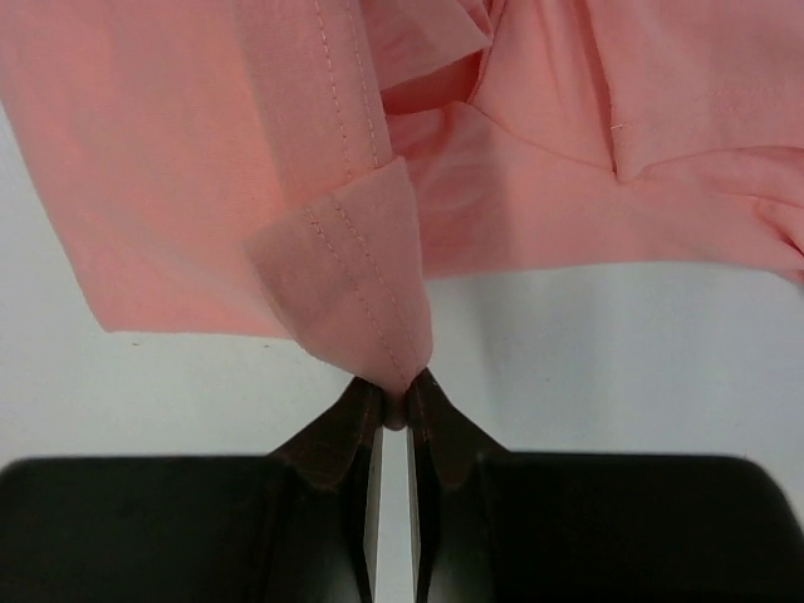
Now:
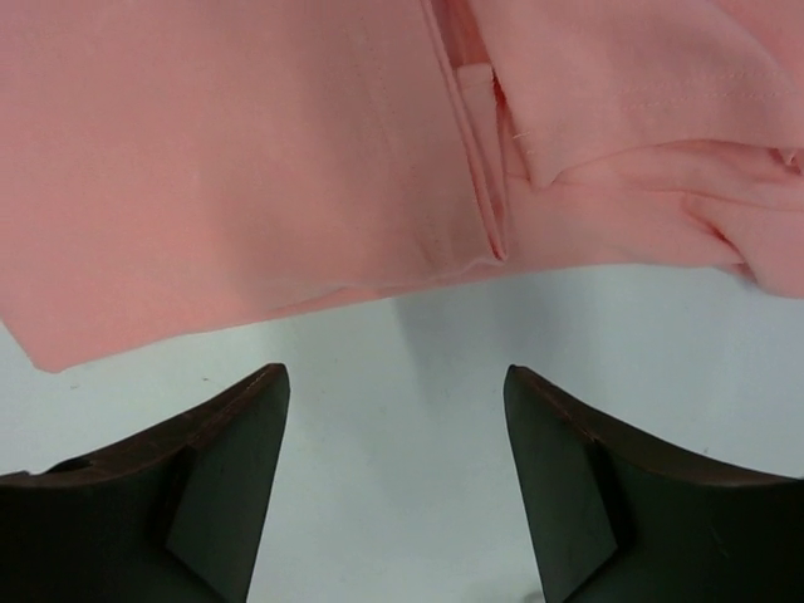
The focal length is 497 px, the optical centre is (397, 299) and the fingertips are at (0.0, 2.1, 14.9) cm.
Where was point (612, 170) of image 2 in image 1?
[694, 169]
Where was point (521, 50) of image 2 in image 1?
[630, 44]
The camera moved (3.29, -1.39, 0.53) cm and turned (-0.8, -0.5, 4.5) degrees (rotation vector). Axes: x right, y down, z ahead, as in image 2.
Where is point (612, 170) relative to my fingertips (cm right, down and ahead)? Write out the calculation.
Match in image 1: (694, 169)
Lens distortion: small
With the camera's turn undone = (694, 169) rotated by (0.8, 0.5, -4.5) degrees = (690, 138)
Disparity in x = 690 - 612 = 78 px
Pixels from centre = 690 - 397 = 293 px
Depth = (focal length × move right - pixels from centre × move ahead) / disparity = (497 × 3.29 - 293 × 0.53) / 78 = (1635.13 - 155.29) / 78 = 1479.84 / 78 = 19.0 cm
Right of the camera = (x - centre x) × depth / focal length = (612 - 397) × 19.0 / 497 = 8.2 cm
Down from the camera = (y - centre y) × depth / focal length = (170 - 299) × 19.0 / 497 = -4.9 cm
Offset = (right, down, depth) - fingertips = (8.2, -4.9, 19.0) - (0.0, 2.1, 14.9) = (8.2, -7.0, 4.1) cm
Would closing now pinch that exact spot? no
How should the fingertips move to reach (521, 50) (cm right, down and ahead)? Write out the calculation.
Match in image 1: (630, 44)
Lens distortion: small
With the camera's turn undone = (630, 44) rotated by (0.8, 0.5, -4.5) degrees = (616, 16)
Disparity in x = 616 - 521 = 95 px
Pixels from centre = 616 - 397 = 219 px
Depth = (focal length × move right - pixels from centre × move ahead) / disparity = (497 × 3.29 - 219 × 0.53) / 95 = (1635.13 - 116.07) / 95 = 1519.06 / 95 = 16.0 cm
Right of the camera = (x - centre x) × depth / focal length = (521 - 397) × 16.0 / 497 = 4.0 cm
Down from the camera = (y - centre y) × depth / focal length = (50 - 299) × 16.0 / 497 = -8.0 cm
Offset = (right, down, depth) - fingertips = (4.0, -8.0, 16.0) - (0.0, 2.1, 14.9) = (4.0, -10.1, 1.1) cm
Would closing now pinch that exact spot? no
